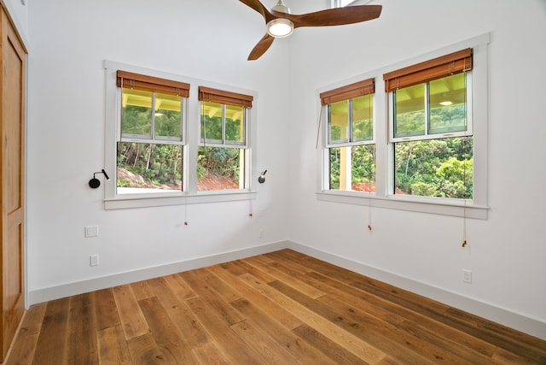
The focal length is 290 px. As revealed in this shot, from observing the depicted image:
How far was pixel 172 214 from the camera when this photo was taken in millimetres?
3543

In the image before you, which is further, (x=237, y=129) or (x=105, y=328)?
(x=237, y=129)

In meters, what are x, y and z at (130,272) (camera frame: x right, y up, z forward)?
(-1.62, -1.02, 3.25)

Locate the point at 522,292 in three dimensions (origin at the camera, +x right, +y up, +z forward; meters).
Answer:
(2.01, -0.89, 2.31)

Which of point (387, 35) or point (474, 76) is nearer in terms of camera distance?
point (474, 76)

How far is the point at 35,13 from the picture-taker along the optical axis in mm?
2688

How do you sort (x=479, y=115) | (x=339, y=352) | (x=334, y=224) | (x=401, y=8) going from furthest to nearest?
(x=334, y=224) > (x=401, y=8) > (x=479, y=115) > (x=339, y=352)

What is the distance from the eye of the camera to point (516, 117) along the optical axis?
232 cm

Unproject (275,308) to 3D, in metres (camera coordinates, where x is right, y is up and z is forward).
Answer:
(0.03, -1.18, 2.69)

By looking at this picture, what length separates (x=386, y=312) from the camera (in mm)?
2590

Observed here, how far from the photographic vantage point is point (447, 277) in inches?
108

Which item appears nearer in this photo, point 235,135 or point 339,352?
point 339,352

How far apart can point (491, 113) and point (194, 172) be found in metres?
3.19

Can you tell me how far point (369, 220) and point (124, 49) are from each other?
135 inches

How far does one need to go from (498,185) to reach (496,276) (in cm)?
78

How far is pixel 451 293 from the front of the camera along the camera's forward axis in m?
2.70

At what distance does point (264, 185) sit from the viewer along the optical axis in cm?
438

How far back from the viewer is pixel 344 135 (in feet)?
12.6

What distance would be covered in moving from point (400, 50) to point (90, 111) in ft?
11.0

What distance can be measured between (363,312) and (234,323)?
1158 mm

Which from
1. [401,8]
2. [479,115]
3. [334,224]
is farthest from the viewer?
[334,224]

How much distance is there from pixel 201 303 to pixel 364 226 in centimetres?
206

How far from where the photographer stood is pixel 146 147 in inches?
136
